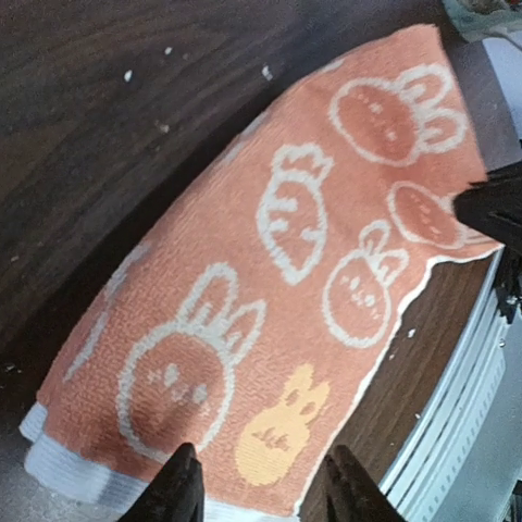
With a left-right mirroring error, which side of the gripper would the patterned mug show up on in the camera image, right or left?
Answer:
left
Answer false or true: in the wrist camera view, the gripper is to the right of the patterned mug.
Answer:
false
